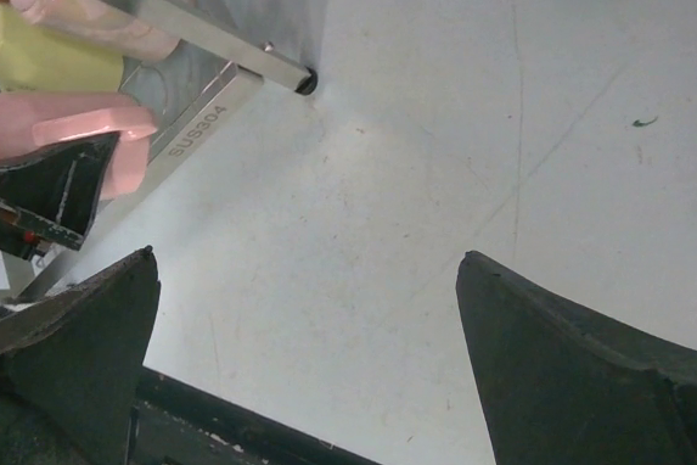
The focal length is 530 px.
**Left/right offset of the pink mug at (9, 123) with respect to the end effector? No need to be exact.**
left by 7 in

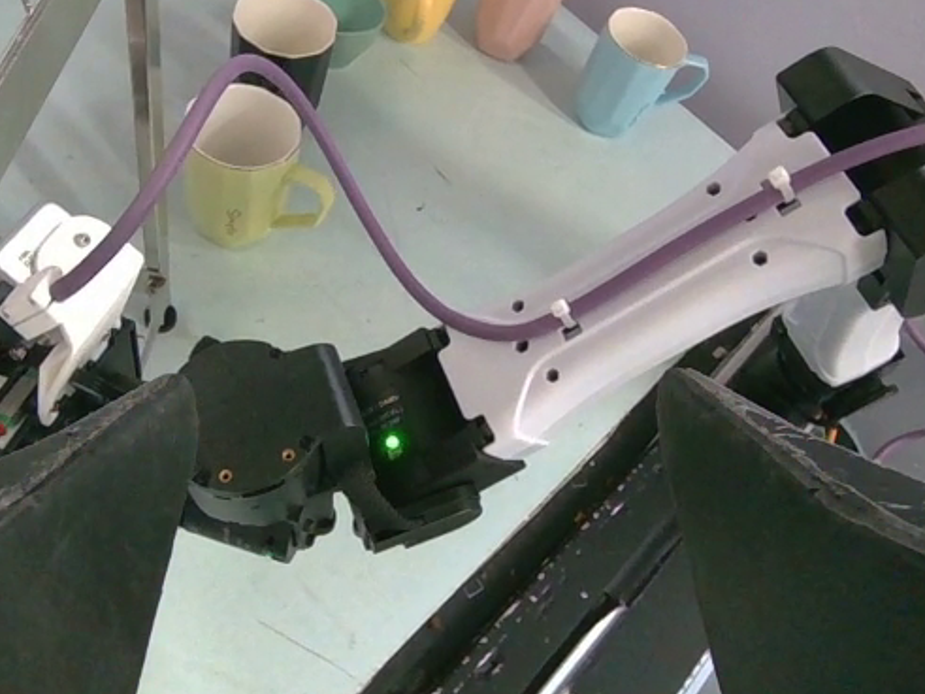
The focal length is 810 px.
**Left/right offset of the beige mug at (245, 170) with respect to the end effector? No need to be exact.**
left by 5 in

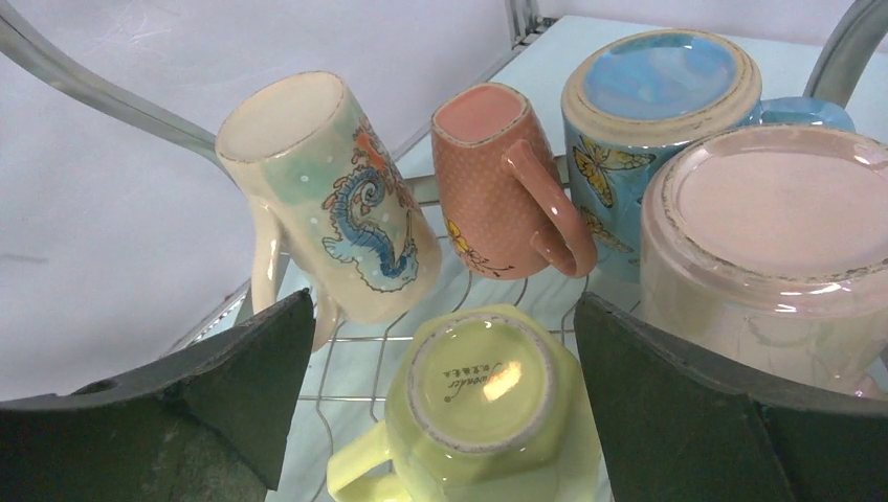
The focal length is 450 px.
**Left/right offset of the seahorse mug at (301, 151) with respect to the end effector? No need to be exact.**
left by 3 in

